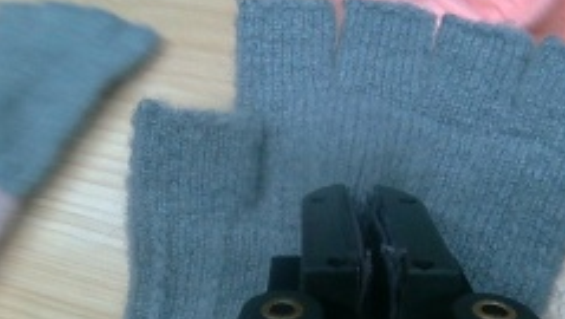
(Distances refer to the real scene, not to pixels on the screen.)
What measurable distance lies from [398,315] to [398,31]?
0.06m

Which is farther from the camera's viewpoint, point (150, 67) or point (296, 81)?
point (150, 67)

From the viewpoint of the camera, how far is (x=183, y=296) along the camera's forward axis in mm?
140

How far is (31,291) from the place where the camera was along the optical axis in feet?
0.62

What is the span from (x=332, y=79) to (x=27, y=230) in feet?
0.49

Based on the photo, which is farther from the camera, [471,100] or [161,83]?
[161,83]

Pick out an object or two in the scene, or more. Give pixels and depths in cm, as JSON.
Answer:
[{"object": "ribbed grey fingerless knit glove", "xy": [421, 112], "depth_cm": 11.0}]

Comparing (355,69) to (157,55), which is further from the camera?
(157,55)

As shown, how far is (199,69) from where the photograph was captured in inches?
9.67

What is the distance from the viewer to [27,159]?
0.21 m

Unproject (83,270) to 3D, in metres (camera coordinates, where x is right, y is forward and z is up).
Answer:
(-0.074, 0.192, -0.042)

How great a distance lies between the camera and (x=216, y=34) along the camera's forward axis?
258mm

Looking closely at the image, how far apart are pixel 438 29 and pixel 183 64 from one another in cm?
16.0

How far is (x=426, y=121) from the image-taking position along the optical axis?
0.359ft

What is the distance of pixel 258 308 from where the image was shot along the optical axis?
0.07 m

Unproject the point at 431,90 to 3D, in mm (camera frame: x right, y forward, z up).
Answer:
(32, 110, 14)

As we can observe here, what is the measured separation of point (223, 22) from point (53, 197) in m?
0.12

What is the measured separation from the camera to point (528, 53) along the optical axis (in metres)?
0.10
